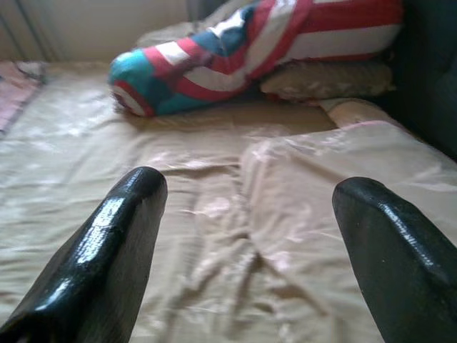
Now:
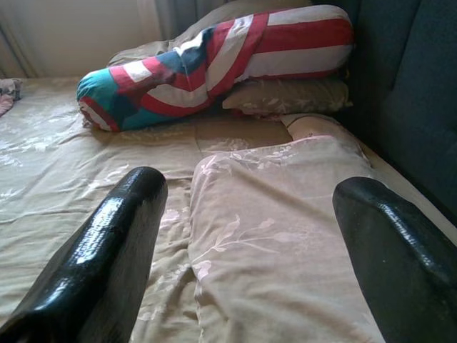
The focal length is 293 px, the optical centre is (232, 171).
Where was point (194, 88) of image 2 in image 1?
[233, 72]
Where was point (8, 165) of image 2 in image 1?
[46, 151]
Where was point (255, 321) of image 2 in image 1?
[356, 317]
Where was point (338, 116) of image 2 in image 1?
[379, 101]
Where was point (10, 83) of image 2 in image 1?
[35, 67]
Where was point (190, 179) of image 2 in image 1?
[236, 166]
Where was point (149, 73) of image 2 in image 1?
[186, 55]
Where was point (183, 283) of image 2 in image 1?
[248, 274]
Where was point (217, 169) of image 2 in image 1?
[273, 155]
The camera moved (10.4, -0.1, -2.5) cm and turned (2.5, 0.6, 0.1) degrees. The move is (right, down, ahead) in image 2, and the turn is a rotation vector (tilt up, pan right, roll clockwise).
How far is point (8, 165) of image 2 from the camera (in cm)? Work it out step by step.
Match in image 1: (46, 151)
Lens distortion: small
Without the rotation = (46, 151) rotated by (-2.5, -0.6, -0.1) degrees = (42, 164)
Shift in x = 42 - 8 = 34 px
Pixels from centre = 42 - 232 = -190 px
Depth = (focal length * move right - pixels from centre * move ahead) / shift = (293 * 10.4 - (-190) * (-2.5)) / 34 = (3047.2 - 475) / 34 = 2572.2 / 34 = 75.7 cm
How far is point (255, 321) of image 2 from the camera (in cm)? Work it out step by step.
Match in image 1: (356, 317)
Lens distortion: small
Without the rotation = (356, 317) rotated by (-2.5, -0.6, -0.1) degrees = (355, 332)
Shift in x = 355 - 255 = 100 px
Pixels from centre = 355 - 232 = 123 px
Depth = (focal length * move right - pixels from centre * move ahead) / shift = (293 * 10.4 - 123 * (-2.5)) / 100 = (3047.2 - (-307.5)) / 100 = 3354.7 / 100 = 33.5 cm
